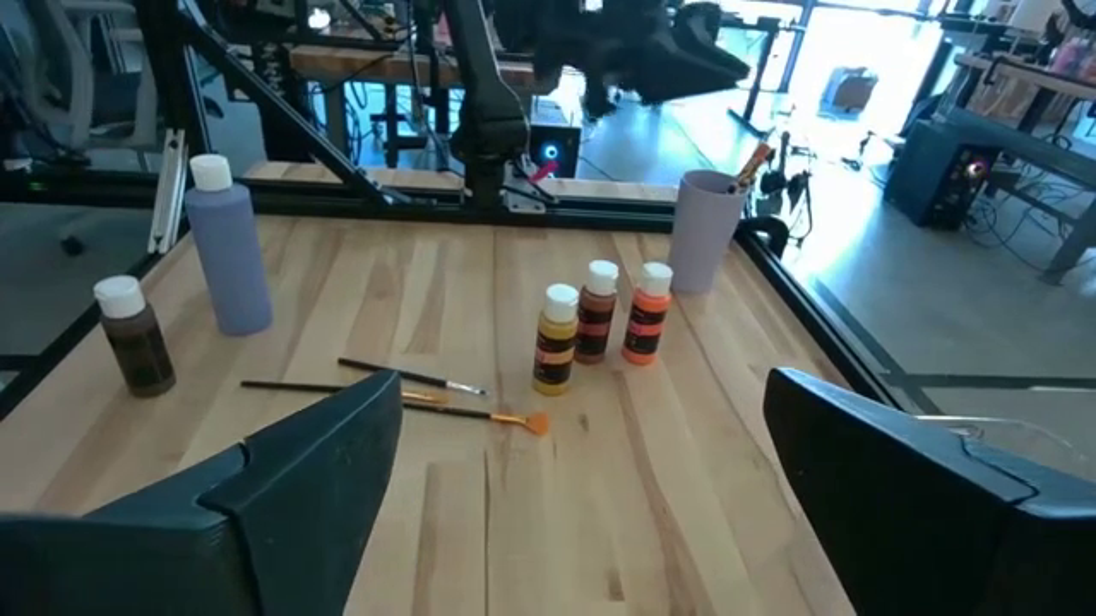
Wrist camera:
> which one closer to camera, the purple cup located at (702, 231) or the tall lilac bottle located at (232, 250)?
The tall lilac bottle
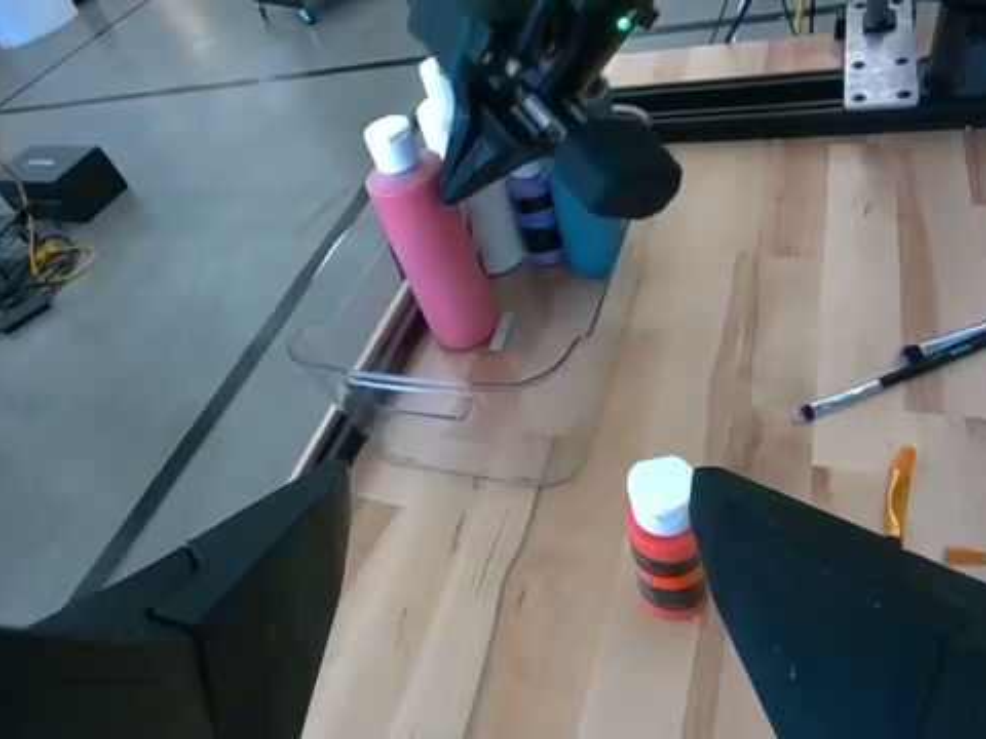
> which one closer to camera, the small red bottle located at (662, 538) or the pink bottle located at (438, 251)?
The small red bottle
